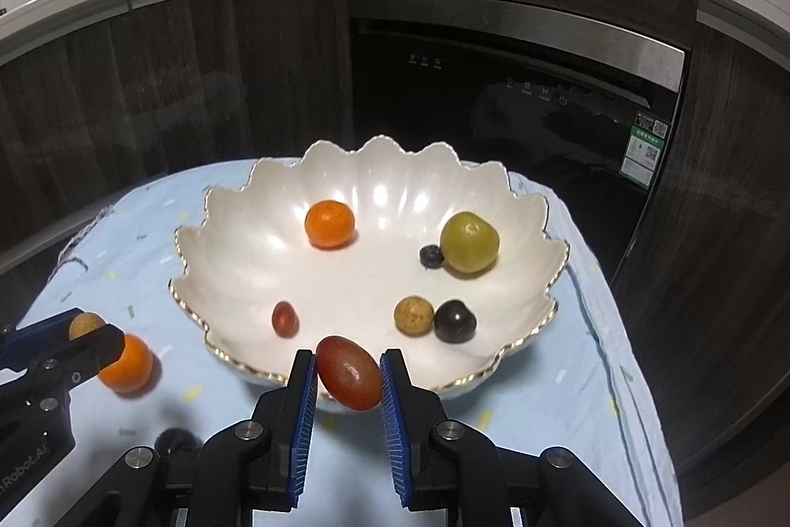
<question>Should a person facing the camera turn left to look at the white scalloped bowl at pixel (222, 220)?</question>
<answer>no</answer>
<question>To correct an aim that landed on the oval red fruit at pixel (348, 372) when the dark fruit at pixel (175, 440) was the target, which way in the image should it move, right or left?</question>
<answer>left</answer>
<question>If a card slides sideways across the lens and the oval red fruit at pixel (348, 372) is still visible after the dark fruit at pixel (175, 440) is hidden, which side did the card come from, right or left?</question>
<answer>left</answer>
